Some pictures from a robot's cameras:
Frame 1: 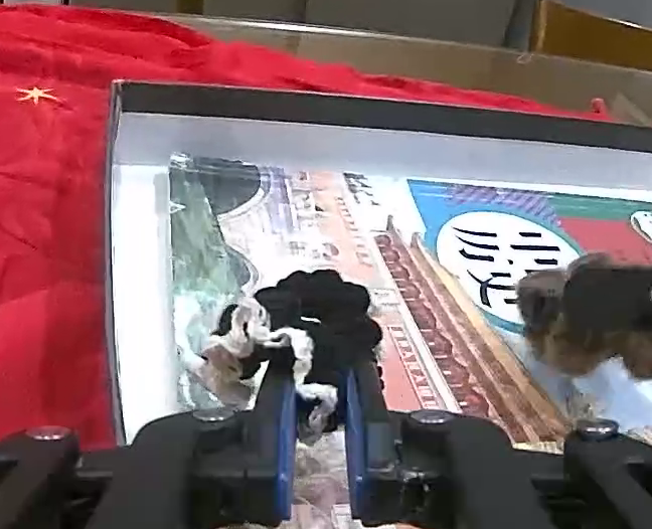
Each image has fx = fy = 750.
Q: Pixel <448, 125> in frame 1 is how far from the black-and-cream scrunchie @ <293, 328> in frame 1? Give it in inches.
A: 8.7 inches
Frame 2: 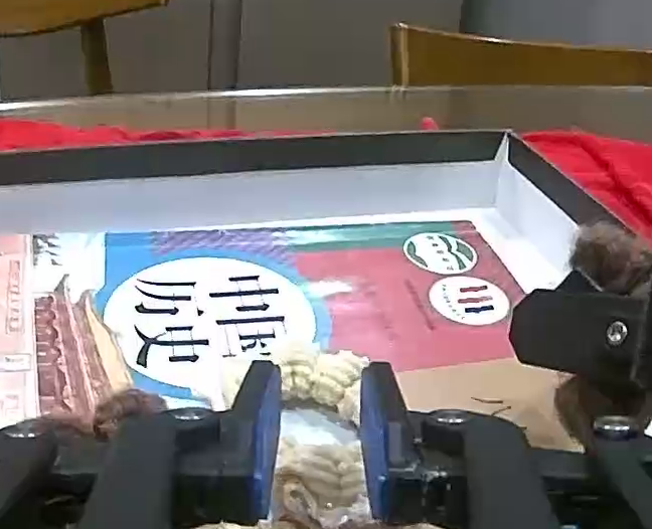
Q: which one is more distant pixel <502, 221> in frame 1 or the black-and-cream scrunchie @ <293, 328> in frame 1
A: Pixel <502, 221> in frame 1
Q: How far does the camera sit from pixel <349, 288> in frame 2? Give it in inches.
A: 11.3 inches
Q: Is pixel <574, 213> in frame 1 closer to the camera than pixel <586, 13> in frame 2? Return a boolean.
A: True
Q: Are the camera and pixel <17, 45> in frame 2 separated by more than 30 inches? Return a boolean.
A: True
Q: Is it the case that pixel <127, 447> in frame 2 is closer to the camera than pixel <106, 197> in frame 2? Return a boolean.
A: True
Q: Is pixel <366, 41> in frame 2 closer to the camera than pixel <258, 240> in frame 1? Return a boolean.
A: False
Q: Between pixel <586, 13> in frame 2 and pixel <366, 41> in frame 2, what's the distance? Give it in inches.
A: 17.5 inches
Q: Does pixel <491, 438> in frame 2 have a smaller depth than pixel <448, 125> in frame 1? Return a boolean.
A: True
